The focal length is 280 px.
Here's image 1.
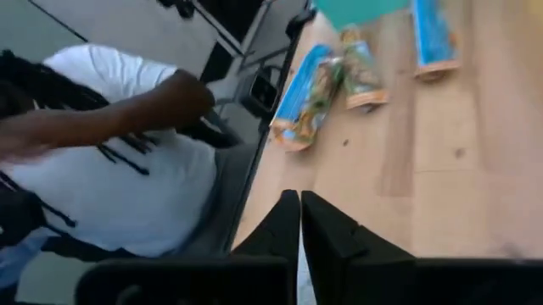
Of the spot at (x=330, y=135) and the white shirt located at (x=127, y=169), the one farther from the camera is the white shirt located at (x=127, y=169).
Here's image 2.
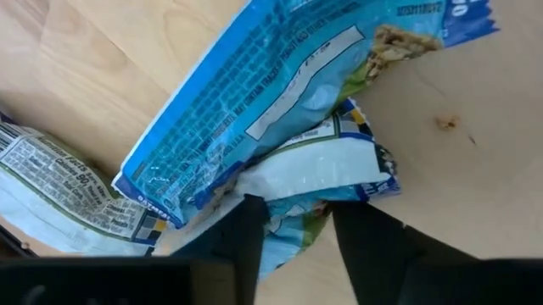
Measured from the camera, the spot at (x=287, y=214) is 0.092 meters away.
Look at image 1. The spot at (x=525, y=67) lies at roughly 0.205 meters from the camera.
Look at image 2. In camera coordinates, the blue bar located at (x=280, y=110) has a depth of 0.080 meters.
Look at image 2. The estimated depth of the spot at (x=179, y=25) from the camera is 0.097 meters.
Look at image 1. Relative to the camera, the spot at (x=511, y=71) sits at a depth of 0.211 meters.
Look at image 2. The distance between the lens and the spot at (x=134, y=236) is 0.111 meters.
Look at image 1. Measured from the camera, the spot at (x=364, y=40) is 0.316 meters away.
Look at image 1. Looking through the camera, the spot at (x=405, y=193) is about 0.216 meters away.
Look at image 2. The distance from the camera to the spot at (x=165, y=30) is 0.099 meters.
